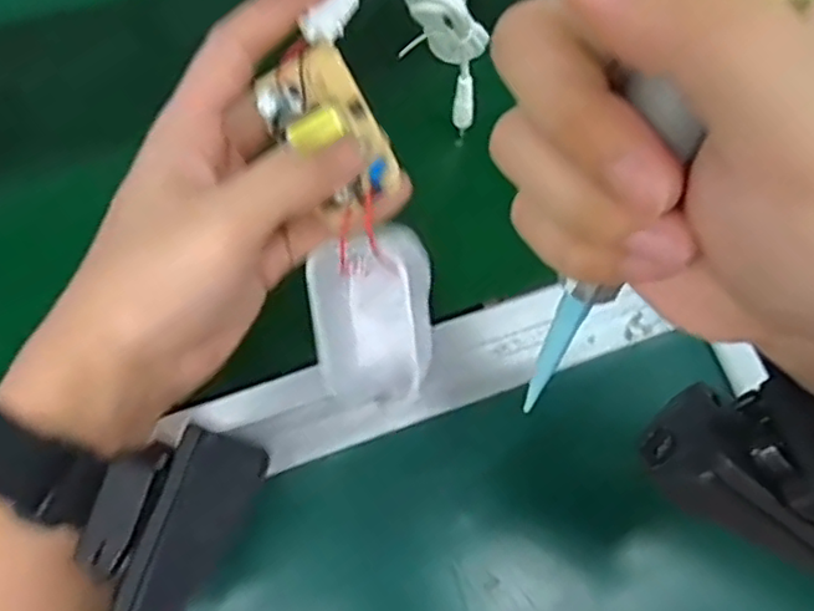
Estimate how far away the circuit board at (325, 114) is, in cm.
27.0
